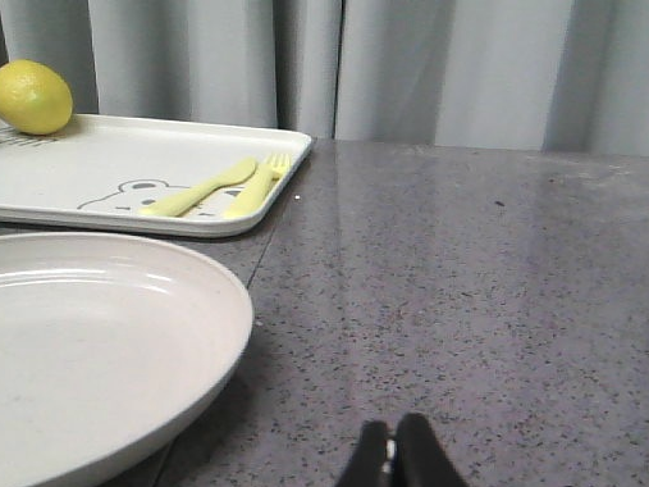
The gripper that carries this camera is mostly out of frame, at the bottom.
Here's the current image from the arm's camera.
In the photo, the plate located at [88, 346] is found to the left of the gripper.
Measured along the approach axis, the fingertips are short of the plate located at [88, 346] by 0.161 m.
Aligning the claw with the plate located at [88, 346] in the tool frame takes 0.140 m left and 0.053 m down.
